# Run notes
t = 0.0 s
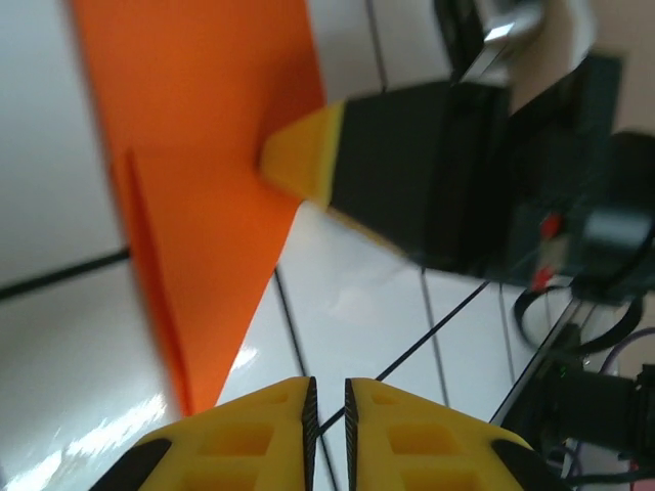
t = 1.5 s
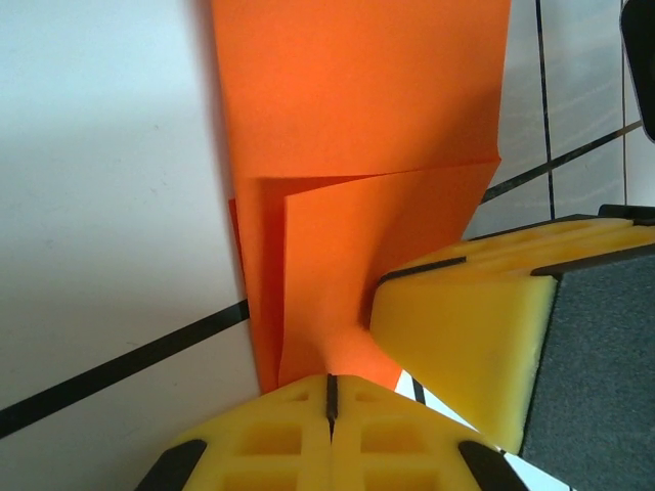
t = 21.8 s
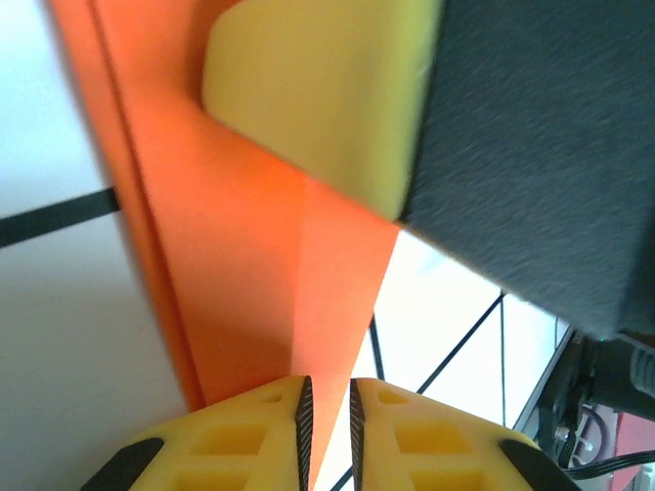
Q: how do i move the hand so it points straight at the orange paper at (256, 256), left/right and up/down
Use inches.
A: For a straight-on approach to the orange paper at (256, 256), shift the end effector 0.6in to the left and 1.3in up.
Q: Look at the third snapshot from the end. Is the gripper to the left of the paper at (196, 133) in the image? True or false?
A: false
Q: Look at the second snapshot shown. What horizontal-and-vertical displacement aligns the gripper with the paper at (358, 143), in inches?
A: To line the gripper up with the paper at (358, 143), it should move 0.2in to the right and 2.0in up.
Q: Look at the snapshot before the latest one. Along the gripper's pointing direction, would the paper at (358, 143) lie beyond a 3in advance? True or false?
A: false
